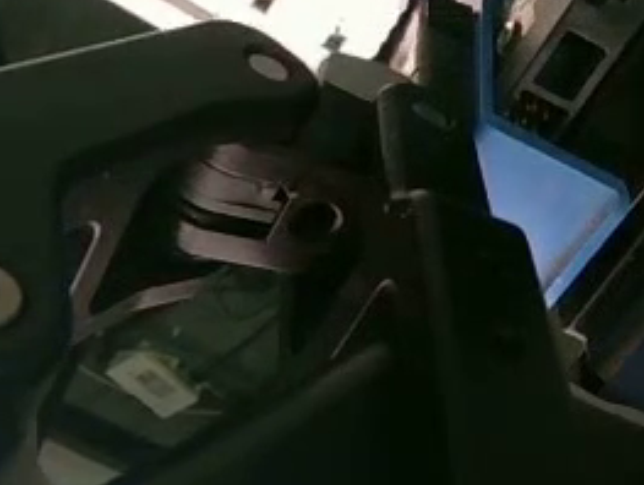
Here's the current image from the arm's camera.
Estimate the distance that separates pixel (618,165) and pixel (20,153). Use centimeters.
7.6

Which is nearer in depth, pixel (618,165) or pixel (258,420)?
pixel (258,420)

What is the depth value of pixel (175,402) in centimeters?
188.4

